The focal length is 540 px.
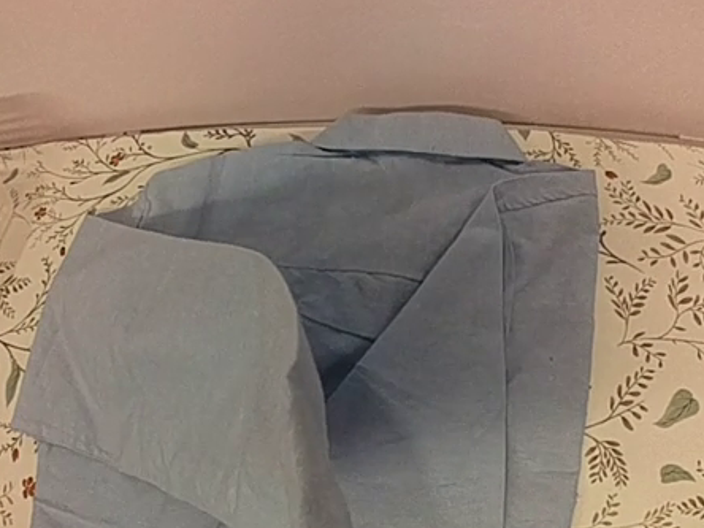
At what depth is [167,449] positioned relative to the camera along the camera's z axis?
309mm

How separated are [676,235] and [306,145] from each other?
27.1 centimetres

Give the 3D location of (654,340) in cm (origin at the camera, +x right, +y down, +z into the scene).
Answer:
(18.6, 4.4, 29.5)

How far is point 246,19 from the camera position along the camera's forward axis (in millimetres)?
356

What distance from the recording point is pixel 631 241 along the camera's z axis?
1.071 ft

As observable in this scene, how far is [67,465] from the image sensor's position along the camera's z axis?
332 mm

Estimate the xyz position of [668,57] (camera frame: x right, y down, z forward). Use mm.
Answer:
(215, -143, 308)

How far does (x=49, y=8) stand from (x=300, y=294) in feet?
1.007

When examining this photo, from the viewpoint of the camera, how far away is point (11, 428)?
0.357 m

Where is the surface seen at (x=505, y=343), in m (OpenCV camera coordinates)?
(0.090, 0.046, 0.307)

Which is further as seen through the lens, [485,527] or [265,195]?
[265,195]

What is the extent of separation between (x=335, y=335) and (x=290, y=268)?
0.188 feet

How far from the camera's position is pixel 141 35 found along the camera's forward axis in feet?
1.242

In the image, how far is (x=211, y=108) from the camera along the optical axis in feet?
1.467

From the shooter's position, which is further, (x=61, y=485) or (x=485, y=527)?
(x=61, y=485)

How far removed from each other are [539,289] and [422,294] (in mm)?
72

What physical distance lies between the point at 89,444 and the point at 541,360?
11.94 inches

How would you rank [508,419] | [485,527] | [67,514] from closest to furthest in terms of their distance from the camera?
[485,527] < [508,419] < [67,514]

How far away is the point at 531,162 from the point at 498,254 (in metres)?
0.078

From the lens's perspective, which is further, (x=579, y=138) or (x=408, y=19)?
(x=579, y=138)

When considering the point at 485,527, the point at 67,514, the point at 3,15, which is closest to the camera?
the point at 485,527

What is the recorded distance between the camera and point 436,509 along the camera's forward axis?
0.910ft

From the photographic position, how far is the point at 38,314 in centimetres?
40.1
